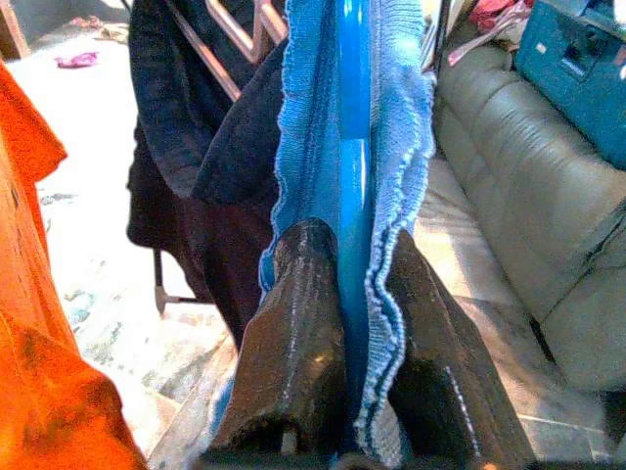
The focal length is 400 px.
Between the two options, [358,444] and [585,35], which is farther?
[585,35]

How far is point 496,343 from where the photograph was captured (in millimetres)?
910

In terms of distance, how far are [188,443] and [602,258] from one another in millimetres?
847

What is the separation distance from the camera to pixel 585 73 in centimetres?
82.0

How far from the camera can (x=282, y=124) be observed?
121 millimetres

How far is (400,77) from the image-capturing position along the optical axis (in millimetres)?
87

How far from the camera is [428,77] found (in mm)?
90

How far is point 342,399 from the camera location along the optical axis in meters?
0.061

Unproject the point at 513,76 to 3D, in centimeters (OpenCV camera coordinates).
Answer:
(54.2, -42.2, 106.4)

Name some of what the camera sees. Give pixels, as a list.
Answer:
- blue hanger [353, 108]

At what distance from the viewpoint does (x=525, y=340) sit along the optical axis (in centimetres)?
92.2

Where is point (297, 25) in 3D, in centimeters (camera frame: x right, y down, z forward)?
(-0.4, -5.9, 11.1)

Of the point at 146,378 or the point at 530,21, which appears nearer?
the point at 146,378

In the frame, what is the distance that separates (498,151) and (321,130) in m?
1.038

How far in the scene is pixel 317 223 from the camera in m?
0.103

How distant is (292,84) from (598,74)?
92.6 centimetres

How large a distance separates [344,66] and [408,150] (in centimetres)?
2.7

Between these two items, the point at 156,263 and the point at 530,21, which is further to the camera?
the point at 530,21
